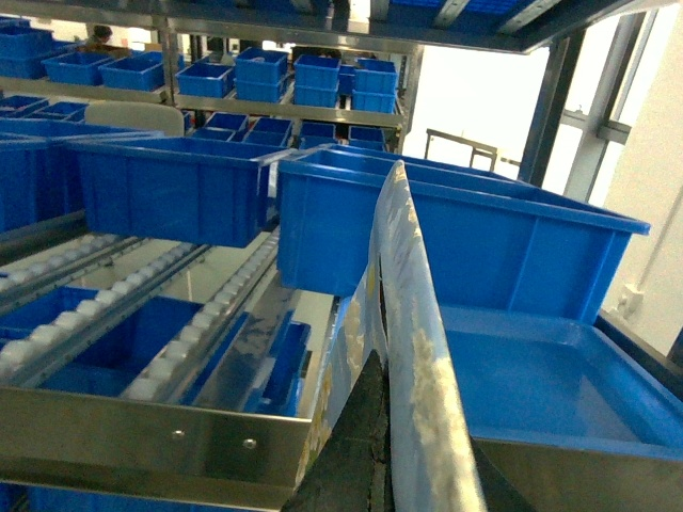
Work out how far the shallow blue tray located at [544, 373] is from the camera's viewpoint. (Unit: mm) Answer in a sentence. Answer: As far as I can tell, the shallow blue tray located at [544, 373] is 474mm from the camera.
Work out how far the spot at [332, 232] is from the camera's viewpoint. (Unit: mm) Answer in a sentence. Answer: As far as I can tell, the spot at [332, 232] is 518mm from the camera.
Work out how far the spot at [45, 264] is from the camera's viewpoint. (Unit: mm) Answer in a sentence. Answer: As far as I can tell, the spot at [45, 264] is 642mm from the camera.
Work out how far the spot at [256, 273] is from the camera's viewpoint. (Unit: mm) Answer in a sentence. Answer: As far as I can tell, the spot at [256, 273] is 728mm from the camera.
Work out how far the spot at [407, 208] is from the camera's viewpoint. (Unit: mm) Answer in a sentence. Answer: As far as I can tell, the spot at [407, 208] is 116mm from the camera.
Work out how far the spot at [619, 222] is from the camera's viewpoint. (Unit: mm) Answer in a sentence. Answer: As far as I can tell, the spot at [619, 222] is 517mm from the camera.
